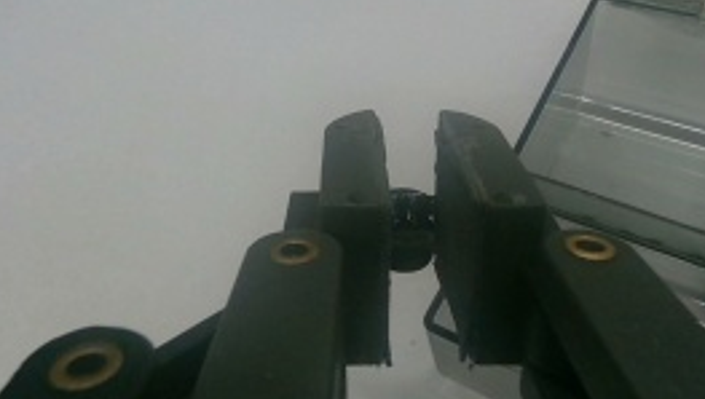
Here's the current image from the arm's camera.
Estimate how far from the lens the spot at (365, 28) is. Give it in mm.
257 millimeters.
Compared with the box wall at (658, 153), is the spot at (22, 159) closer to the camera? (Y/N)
N.
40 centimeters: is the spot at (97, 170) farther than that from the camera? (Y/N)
N.
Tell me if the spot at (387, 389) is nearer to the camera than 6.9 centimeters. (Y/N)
N.
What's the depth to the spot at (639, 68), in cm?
19.2 centimeters.
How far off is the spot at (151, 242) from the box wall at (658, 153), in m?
0.178 meters.
